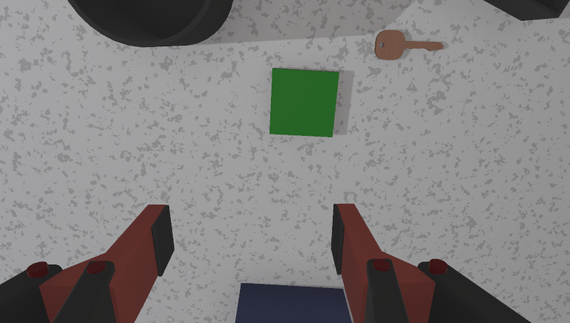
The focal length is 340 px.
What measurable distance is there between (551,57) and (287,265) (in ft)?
0.96

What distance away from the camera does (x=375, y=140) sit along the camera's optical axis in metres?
0.30

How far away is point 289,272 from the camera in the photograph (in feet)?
1.13

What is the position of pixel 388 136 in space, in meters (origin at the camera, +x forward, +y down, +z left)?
(0.300, -0.021, -0.090)

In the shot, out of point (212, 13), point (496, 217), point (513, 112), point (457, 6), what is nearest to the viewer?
point (212, 13)

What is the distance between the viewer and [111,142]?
297mm

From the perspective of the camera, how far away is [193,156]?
0.30m

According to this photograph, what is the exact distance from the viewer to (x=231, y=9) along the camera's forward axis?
264mm

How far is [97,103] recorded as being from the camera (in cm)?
28.6

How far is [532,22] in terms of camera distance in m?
0.27

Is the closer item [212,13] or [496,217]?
[212,13]

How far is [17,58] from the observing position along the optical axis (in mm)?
273

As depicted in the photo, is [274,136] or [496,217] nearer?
[274,136]

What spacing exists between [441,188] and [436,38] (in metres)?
0.13

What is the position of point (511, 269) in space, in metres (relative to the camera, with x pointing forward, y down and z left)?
(0.348, 0.109, -0.229)

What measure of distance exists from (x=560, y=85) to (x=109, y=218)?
0.41 m

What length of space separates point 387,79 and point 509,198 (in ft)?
0.54
